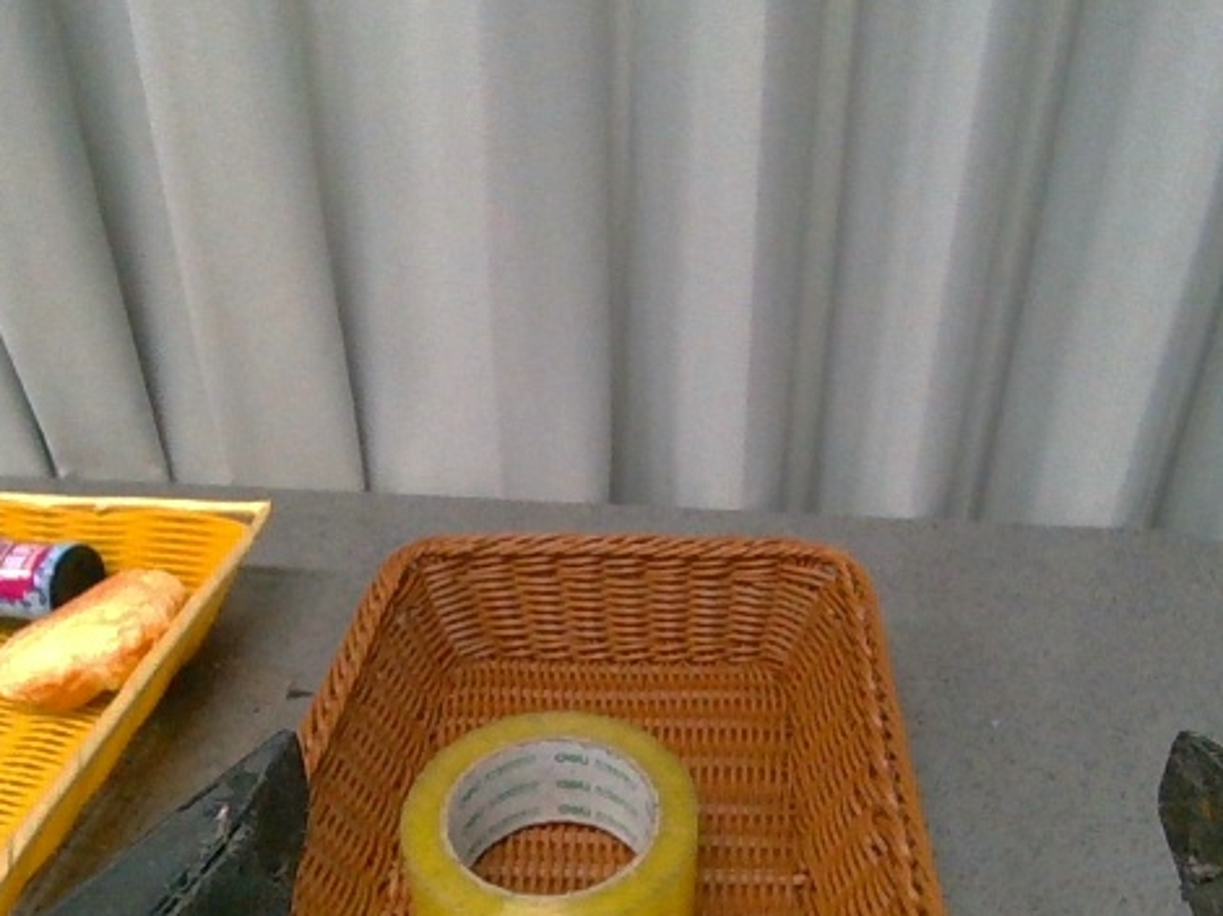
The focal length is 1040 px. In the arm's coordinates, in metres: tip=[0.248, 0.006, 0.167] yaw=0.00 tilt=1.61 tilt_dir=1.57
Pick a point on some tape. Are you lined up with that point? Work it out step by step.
Tape: pixel (552, 865)
Spot straight below the gripper: below the picture
Error right in the picture ≈ -0.046 m
Error up in the picture ≈ 0.234 m
Picture right, in the arm's axes = (cos(yaw), sin(yaw)) = (cos(0.00), sin(0.00)) = (1.000, 0.000)
Picture up, in the arm's axes = (-sin(yaw), cos(yaw)) = (0.000, 1.000)
Move = error right · picture right + error up · picture up = -0.046 · (1.000, 0.000) + 0.234 · (0.000, 1.000) = (-0.046, 0.234) m
New position = tip + move = (0.248, 0.006) + (-0.046, 0.234) = (0.202, 0.240) m
Distance to move = √((-0.046)² + 0.234²) = 0.238 m
Lined up (within 0.02 m)? 0.238 ≥ 0.02, so no
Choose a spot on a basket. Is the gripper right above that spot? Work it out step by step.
Basket: pixel (862, 750)
Spot straight below the gripper: below the picture
Error right in the picture ≈ 0.081 m
Error up in the picture ≈ 0.250 m
Picture right, in the arm's axes = (cos(yaw), sin(yaw)) = (cos(0.00), sin(0.00)) = (1.000, 0.000)
Picture up, in the arm's axes = (-sin(yaw), cos(yaw)) = (0.000, 1.000)
Move = error right · picture right + error up · picture up = 0.081 · (1.000, 0.000) + 0.250 · (0.000, 1.000) = (0.081, 0.250) m
New position = tip + move = (0.248, 0.006) + (0.081, 0.250) = (0.329, 0.256) m
Distance to move = √(0.081² + 0.250²) = 0.263 m
Lined up (within 0.02 m)? 0.263 ≥ 0.02, so no
